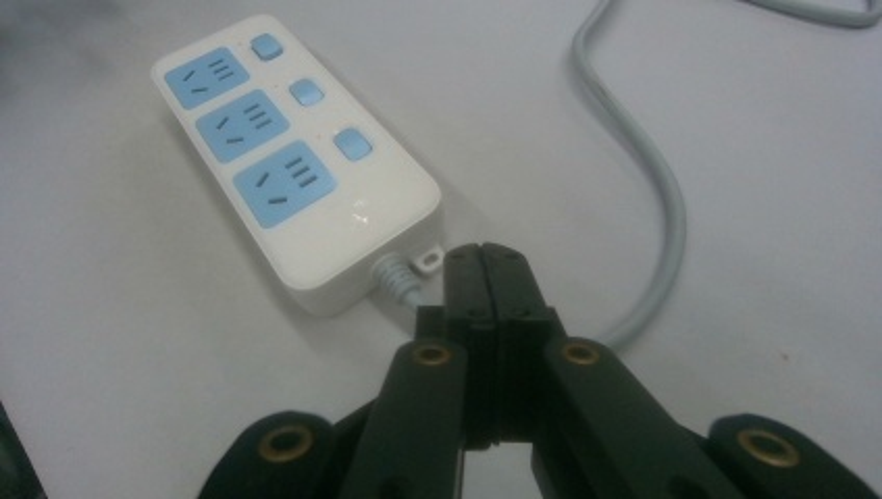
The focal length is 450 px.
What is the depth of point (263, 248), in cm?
17.2
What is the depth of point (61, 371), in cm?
18.0
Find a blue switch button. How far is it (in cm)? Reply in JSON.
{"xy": [350, 140], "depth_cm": 19.5}
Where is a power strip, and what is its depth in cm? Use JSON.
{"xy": [335, 196], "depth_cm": 18.0}
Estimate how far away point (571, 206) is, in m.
0.21
